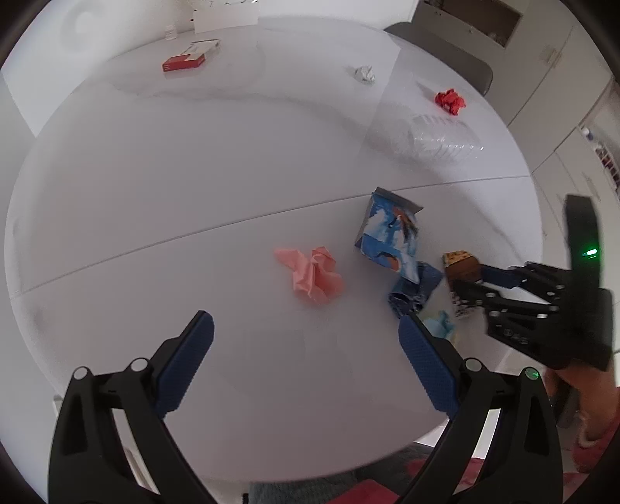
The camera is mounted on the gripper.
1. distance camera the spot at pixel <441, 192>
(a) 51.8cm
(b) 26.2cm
(b) 26.2cm
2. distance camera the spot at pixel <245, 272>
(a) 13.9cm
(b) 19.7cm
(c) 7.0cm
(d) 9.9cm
(b) 19.7cm
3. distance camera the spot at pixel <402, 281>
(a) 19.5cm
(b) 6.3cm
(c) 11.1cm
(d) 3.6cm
(a) 19.5cm
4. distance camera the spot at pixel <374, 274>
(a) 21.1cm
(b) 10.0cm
(a) 21.1cm
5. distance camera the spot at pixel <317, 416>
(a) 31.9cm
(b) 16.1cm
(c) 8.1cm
(b) 16.1cm
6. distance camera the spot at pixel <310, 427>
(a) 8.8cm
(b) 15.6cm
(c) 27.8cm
(b) 15.6cm
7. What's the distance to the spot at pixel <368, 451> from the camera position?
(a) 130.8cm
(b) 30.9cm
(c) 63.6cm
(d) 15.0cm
(d) 15.0cm
